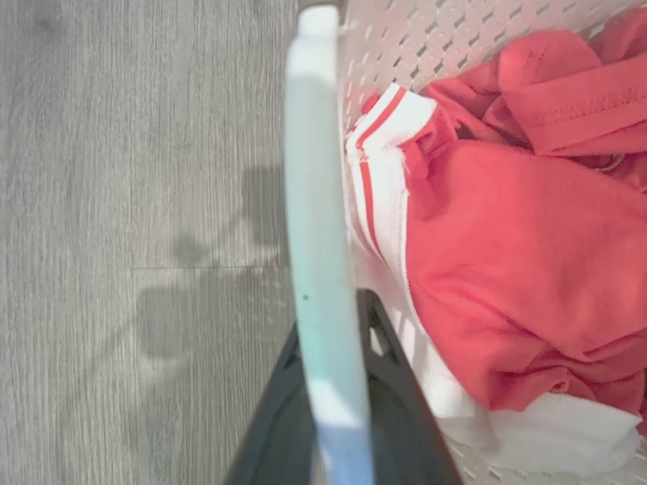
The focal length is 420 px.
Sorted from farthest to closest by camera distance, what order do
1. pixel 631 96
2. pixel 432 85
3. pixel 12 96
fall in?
pixel 12 96
pixel 432 85
pixel 631 96

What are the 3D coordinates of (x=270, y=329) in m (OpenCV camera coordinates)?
(-0.035, 0.059, 0.289)

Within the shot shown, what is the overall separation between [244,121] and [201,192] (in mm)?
56

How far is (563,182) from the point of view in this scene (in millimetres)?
161

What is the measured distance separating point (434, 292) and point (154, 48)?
9.84 inches

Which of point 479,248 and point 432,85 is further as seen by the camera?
point 432,85

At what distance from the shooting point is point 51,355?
0.280m

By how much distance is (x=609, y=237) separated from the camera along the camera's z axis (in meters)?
0.158

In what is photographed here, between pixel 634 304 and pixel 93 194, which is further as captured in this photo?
pixel 93 194

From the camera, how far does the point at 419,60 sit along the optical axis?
0.171 m

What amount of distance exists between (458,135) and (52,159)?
10.06 inches

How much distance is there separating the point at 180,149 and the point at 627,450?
0.980 feet

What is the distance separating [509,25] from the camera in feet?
0.552

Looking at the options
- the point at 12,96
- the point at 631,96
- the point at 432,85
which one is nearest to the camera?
the point at 631,96

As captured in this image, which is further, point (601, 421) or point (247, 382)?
point (247, 382)

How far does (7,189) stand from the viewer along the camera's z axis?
0.282m

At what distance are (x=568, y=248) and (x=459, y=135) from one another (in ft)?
0.217

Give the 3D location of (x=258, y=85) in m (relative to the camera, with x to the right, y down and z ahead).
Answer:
(-0.044, -0.107, 0.292)

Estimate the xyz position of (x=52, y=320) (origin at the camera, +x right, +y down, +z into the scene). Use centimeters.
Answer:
(-17.4, 5.1, 28.1)

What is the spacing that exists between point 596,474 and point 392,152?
164 mm

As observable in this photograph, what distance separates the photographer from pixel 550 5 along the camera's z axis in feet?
0.547

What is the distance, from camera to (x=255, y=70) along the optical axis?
0.960ft

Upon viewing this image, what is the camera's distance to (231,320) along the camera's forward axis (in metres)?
0.287
